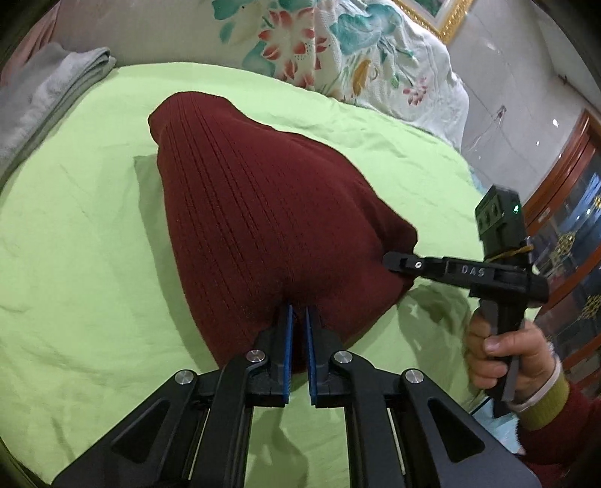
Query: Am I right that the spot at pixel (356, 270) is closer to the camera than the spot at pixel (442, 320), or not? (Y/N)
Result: Y
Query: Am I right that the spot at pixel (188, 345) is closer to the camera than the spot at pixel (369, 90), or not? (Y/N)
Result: Y
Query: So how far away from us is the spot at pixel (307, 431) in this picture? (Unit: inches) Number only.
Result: 4.8
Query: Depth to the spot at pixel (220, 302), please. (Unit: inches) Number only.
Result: 4.4
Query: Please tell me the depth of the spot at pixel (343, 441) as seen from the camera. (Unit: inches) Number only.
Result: 4.8
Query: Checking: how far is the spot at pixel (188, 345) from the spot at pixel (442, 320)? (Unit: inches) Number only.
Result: 10.5
